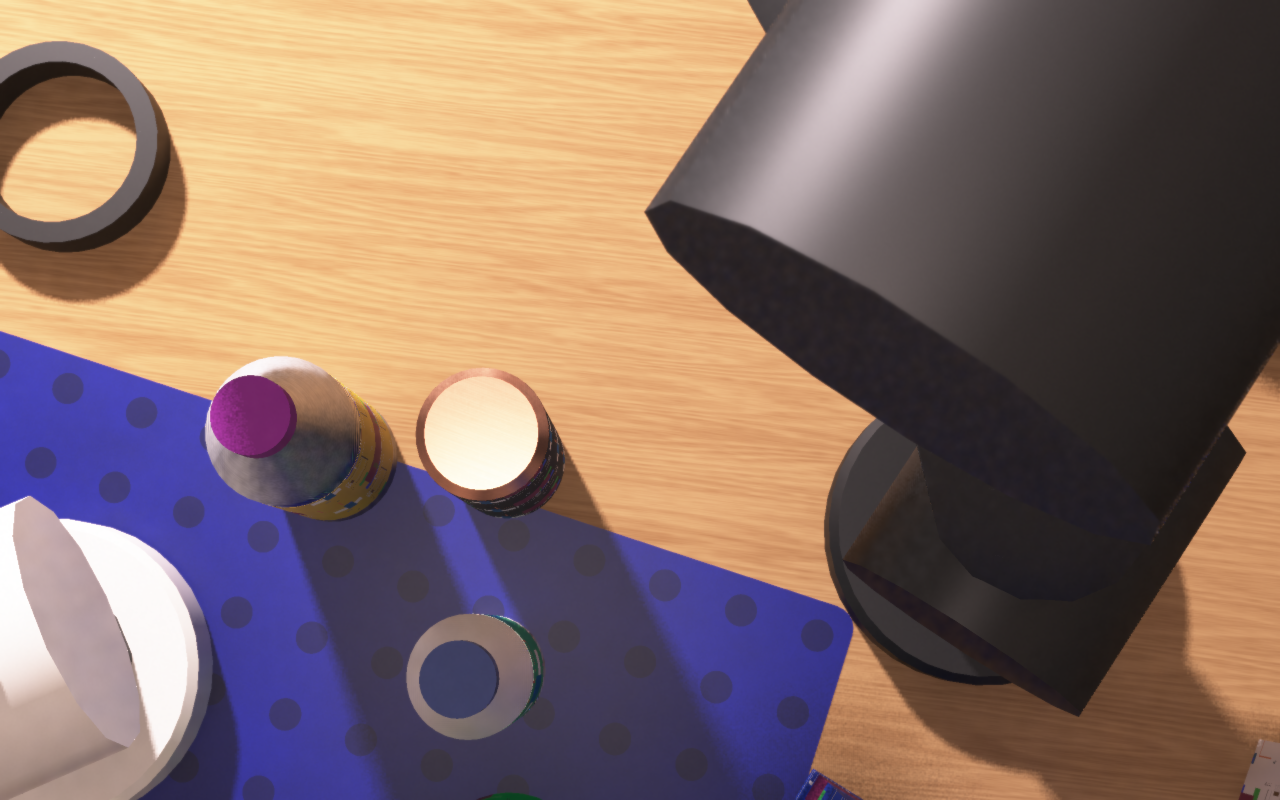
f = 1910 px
Q1. Please tell me the depth of the can at (490,443) as seen from the camera. Report lengths in inches.
A1. It's roughly 29.7 inches from the lens.

Q2. How distant is the bottle at (474,675) from the can at (490,443), in inches?
A2. I'd say 3.6 inches.

Q3. Point (366,49) or the bottle at (474,675): which one is nearer the camera?
A3. the bottle at (474,675)

Q4. Of point (206,713) and point (1230,376), which one is farther from the camera?
A4. Point (206,713) is further.

Q5. How far does point (1195,68) sit from point (206,713), in inches?
A5. 26.8 inches or so.

Q6. How far is it from point (412,456) over to point (167,719), in inches?
A6. My estimate is 6.3 inches.

Q7. Range to point (267,461), in inches?
A7. It's 28.8 inches away.

